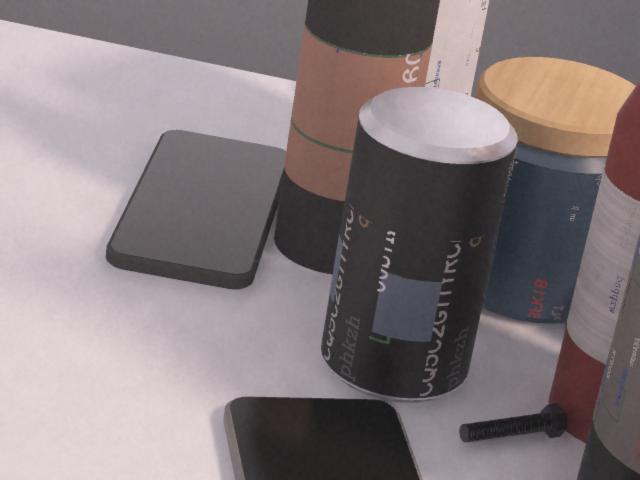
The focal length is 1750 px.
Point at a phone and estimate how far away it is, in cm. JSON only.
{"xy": [200, 210], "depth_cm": 86.2}
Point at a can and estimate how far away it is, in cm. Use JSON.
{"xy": [416, 242], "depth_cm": 71.0}
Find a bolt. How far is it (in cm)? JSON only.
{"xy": [517, 425], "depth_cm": 73.3}
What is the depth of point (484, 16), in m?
0.912
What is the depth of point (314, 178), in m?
0.822
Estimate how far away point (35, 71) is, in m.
1.000
